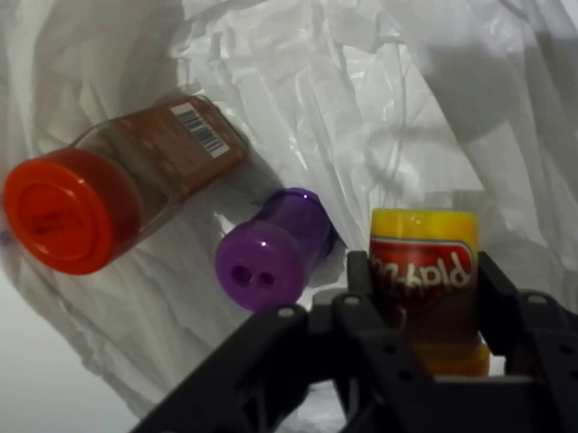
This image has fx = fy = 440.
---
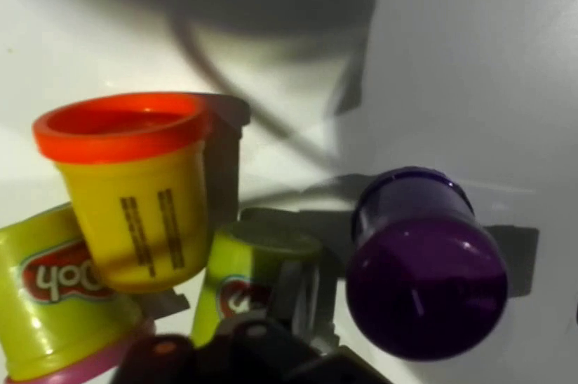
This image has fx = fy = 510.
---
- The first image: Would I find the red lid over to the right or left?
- left
